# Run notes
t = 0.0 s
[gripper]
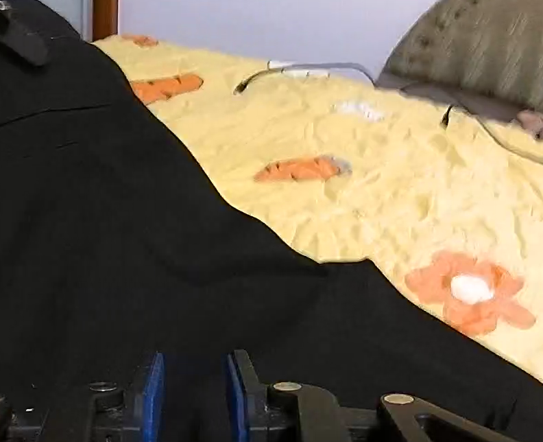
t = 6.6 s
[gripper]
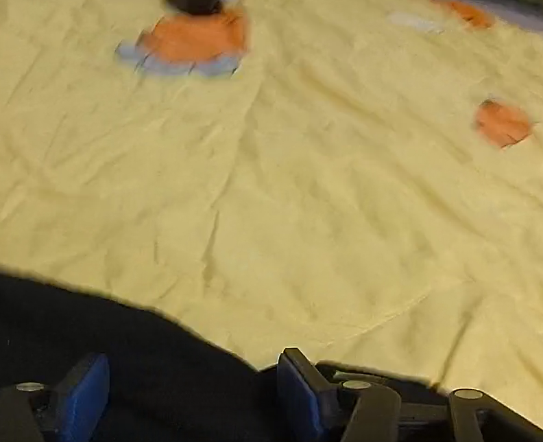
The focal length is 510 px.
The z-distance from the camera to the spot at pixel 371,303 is 8.2 inches.
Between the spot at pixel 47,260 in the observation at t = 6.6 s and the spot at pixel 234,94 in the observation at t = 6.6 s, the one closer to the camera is the spot at pixel 47,260 in the observation at t = 6.6 s.
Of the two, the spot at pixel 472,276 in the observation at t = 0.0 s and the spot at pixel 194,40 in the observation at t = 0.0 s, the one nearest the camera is the spot at pixel 472,276 in the observation at t = 0.0 s.
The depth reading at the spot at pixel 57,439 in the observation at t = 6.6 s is 3.1 inches.
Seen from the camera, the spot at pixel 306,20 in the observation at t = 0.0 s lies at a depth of 45.5 inches.
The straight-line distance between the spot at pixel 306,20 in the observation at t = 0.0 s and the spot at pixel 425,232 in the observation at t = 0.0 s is 35.7 inches.
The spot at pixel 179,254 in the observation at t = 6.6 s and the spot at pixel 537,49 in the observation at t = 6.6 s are 25.5 inches apart.
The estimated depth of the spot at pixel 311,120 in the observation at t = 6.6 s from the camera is 12.7 inches.
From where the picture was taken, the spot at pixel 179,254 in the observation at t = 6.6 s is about 8.5 inches away.
